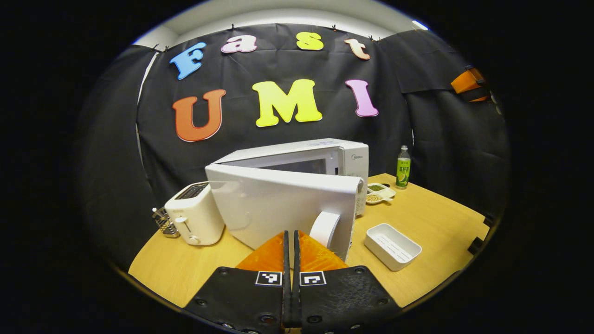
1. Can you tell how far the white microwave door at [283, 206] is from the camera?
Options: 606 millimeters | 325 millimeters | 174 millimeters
174 millimeters
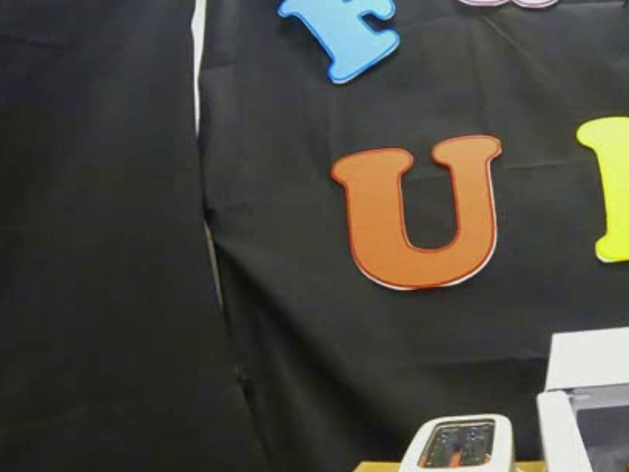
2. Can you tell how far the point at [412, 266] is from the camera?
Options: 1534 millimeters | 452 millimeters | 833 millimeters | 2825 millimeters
833 millimeters
